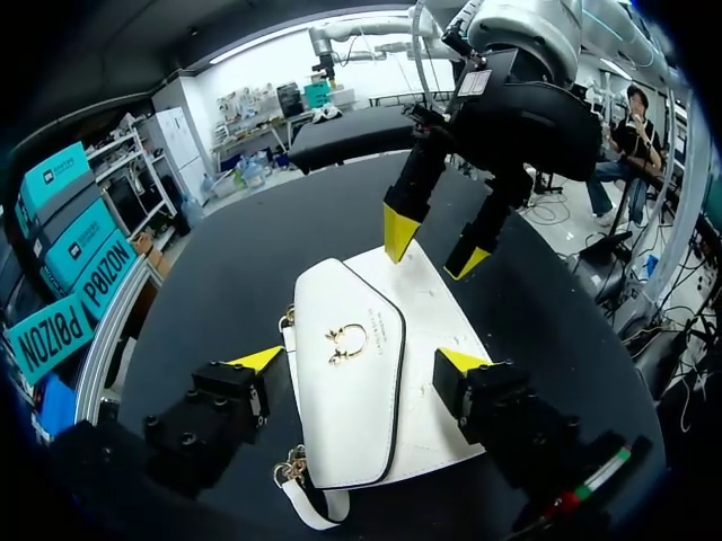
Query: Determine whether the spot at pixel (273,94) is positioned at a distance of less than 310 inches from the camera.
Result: Yes.
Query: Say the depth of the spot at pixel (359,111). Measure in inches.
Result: 64.4 inches.
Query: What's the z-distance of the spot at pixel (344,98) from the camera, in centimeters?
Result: 336.9 centimeters.
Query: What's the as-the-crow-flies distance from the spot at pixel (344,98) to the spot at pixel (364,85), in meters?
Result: 0.440 meters.
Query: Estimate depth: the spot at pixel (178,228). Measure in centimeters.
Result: 279.0 centimeters.
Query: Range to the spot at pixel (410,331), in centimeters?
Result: 16.8 centimeters.
